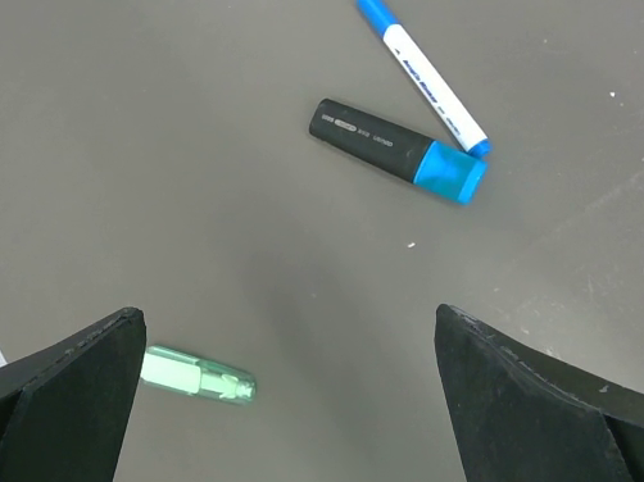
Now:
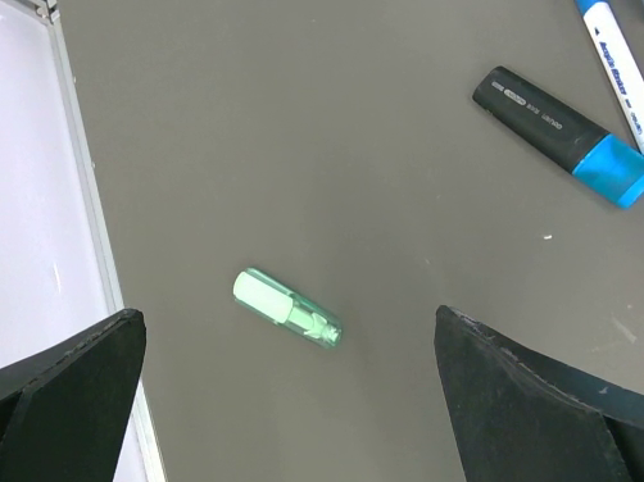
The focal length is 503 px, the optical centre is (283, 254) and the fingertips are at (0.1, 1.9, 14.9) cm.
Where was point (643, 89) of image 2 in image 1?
[450, 94]
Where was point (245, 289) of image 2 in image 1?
[152, 369]
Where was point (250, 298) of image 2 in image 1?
[159, 377]
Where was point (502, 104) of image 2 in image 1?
[336, 133]
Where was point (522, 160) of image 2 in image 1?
[370, 179]
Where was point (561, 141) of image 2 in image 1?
[395, 156]
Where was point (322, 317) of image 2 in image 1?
[232, 376]
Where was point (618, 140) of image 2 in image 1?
[443, 144]
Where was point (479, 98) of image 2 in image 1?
[315, 131]
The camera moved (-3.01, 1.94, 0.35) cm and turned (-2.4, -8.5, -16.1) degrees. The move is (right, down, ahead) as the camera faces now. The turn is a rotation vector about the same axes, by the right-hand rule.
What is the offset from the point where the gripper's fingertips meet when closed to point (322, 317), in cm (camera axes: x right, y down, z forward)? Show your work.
Same point in image 1: (232, 376)
Lens distortion: small
Without the rotation = (232, 376) rotated by (2.4, 8.5, 16.1) degrees = (278, 345)
Disparity in x = 278 - 322 = -44 px
Pixels from centre = 278 - 283 = -5 px
Depth = (focal length × move right - pixels from centre × move ahead) / disparity = (503 × (-3.01) - (-5) × 0.35) / (-44) = (-1514.03 - (-1.75)) / (-44) = -1512.28 / (-44) = 34.4 cm
Right of the camera = (x - centre x) × depth / focal length = (322 - 283) × 34.4 / 503 = 2.7 cm
Down from the camera = (y - centre y) × depth / focal length = (317 - 254) × 34.4 / 503 = 4.3 cm
From the fingertips = (right, down, depth) - fingertips = (2.7, 4.3, 34.4) - (0.1, 1.9, 14.9) = (2.6, 2.4, 19.5) cm
Would the fingertips close on that exact spot? no
